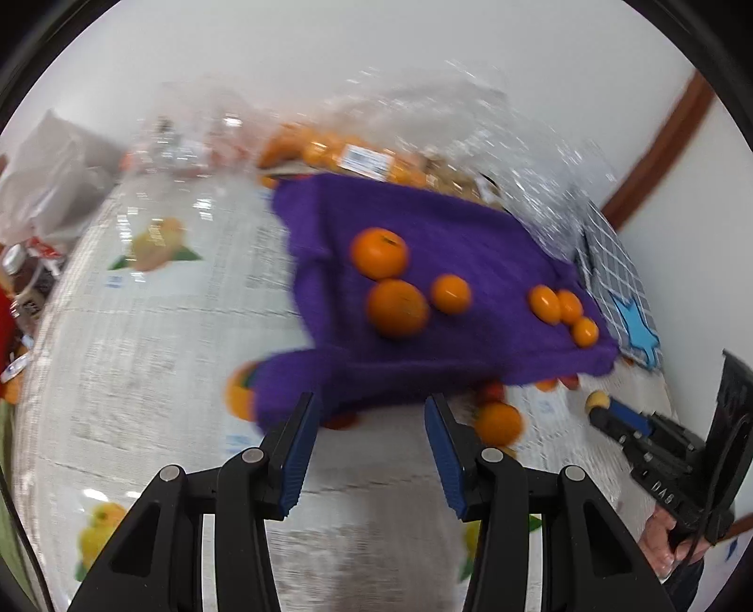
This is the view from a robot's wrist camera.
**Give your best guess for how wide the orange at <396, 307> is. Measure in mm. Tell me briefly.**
Maybe 39 mm.

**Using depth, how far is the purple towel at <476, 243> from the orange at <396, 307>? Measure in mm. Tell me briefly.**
It's about 191 mm.

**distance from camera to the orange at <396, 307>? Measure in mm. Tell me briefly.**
Estimated at 186 mm.

